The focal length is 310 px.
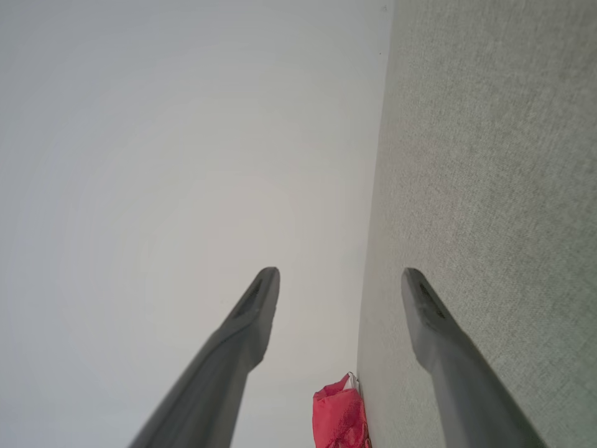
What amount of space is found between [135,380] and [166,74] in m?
0.712

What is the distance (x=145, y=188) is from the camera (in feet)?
2.048

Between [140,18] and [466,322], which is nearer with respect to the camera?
[466,322]

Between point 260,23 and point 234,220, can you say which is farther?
point 234,220

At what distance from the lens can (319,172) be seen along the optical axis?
0.618 metres

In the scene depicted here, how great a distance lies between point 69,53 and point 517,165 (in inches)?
26.11

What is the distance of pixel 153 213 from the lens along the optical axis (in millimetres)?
645

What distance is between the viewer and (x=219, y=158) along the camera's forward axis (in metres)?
0.603

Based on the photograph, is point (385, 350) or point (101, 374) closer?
point (385, 350)

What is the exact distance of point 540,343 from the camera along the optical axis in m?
0.112

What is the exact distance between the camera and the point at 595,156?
84mm

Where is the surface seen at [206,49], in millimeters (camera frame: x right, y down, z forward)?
(-150, -285, 515)

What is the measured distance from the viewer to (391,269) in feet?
0.980

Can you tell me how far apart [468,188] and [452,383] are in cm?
12.1

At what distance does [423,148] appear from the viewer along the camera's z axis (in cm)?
20.9

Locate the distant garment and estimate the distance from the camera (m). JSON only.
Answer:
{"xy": [338, 417], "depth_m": 0.492}

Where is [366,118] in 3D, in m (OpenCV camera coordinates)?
(0.129, -0.200, 0.568)

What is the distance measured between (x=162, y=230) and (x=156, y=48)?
1.091ft
